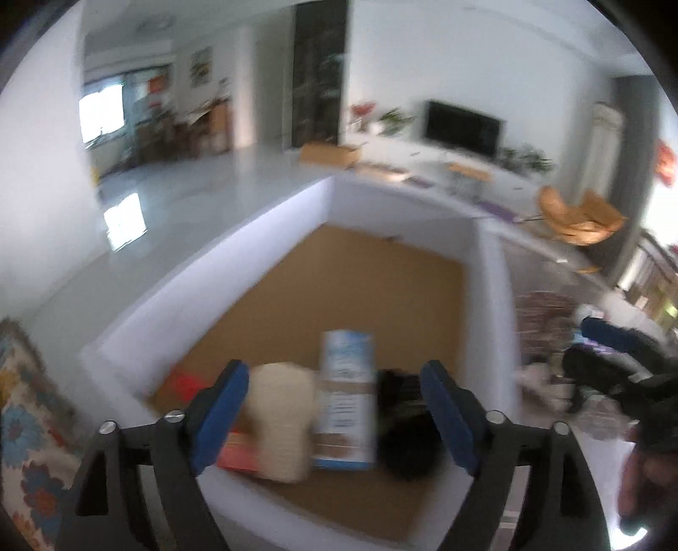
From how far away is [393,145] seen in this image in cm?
272.5

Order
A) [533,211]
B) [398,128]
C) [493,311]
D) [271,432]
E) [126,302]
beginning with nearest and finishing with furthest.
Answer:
[271,432] < [493,311] < [126,302] < [533,211] < [398,128]

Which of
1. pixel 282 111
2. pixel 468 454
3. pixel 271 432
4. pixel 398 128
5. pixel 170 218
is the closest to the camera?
pixel 468 454

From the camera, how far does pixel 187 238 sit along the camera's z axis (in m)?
1.555

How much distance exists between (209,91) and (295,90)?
1.947 metres

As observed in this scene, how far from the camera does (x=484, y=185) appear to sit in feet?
8.035

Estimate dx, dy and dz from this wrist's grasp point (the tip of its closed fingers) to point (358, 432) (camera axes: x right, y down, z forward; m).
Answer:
(0.023, 0.082, 0.070)

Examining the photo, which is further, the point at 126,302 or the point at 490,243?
the point at 126,302

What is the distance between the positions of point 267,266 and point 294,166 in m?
2.875

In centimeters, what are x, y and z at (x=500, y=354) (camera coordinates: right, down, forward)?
(13.9, 4.9, 17.9)

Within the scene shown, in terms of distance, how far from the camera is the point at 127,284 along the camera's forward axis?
119.1 centimetres

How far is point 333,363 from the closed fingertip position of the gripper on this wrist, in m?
0.120

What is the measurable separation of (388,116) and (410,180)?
3.131ft

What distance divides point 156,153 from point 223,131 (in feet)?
4.959

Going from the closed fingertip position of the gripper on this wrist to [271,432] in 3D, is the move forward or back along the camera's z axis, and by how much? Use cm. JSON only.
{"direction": "forward", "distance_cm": 5.7}

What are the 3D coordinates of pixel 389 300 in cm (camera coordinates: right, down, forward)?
(7.9, 0.7, 35.5)

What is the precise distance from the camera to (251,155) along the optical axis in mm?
3351

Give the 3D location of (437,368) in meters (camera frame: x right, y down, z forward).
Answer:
(0.044, 0.030, 0.100)

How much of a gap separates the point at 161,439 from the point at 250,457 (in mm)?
148

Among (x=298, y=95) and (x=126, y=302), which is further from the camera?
(x=298, y=95)

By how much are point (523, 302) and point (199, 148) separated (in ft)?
15.585

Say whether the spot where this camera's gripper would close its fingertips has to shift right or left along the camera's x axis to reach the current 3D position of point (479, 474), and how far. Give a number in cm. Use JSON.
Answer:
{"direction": "right", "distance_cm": 4.1}

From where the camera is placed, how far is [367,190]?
449mm

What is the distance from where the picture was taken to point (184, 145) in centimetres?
341.5

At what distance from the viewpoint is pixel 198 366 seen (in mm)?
261

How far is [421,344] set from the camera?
0.299 meters

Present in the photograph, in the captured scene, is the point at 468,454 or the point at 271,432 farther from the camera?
the point at 271,432
